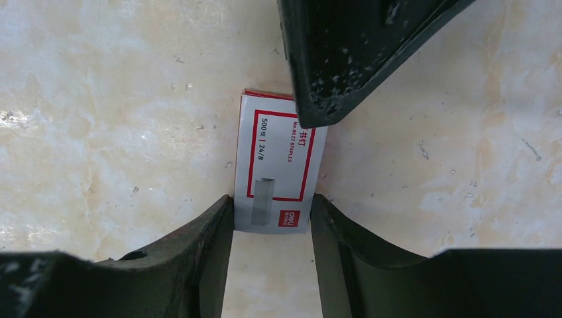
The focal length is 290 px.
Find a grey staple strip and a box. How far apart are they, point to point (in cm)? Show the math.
Grey staple strip: pixel (264, 185), depth ≈ 13.4 cm
Box: pixel (280, 150), depth ≈ 12.7 cm
Difference across the image ≈ 1.7 cm
Depth difference = 13.4 - 12.7 = 0.7 cm
Straight-line distance = √(difference across the image² + depth difference²) = √(1.7² + 0.7²) = 1.8 cm
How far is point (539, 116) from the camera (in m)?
0.139
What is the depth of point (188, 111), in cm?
13.2
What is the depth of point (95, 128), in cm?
13.4
